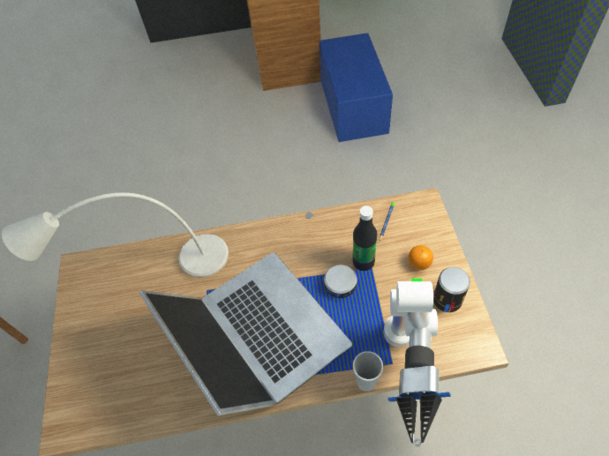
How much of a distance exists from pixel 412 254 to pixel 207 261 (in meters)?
0.55

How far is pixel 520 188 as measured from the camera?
2.27 m

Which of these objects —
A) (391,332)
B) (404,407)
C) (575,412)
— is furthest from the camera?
(575,412)

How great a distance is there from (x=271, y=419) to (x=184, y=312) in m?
0.73

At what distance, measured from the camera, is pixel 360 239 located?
4.178 feet

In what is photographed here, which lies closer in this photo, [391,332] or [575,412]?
[391,332]

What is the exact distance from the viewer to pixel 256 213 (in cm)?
228.4

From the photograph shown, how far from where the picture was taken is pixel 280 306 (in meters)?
1.33

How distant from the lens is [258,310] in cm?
133.1

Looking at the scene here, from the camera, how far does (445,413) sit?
5.754 feet

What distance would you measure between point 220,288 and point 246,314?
0.349ft

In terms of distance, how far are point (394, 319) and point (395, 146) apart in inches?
55.27

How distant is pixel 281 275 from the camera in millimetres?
1385

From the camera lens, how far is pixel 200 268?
1.41m

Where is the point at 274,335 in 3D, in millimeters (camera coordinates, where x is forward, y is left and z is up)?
(1289, 73, -266)

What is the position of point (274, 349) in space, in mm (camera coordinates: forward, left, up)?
(1269, 74, -296)

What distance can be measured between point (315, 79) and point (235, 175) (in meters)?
0.72

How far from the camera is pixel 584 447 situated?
166.3cm

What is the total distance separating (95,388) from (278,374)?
440 mm

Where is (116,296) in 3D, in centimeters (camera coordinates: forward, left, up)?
(139.7, 49.8, -18.3)

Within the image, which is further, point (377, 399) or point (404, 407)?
point (377, 399)

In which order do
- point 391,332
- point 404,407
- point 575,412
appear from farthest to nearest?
point 575,412
point 391,332
point 404,407
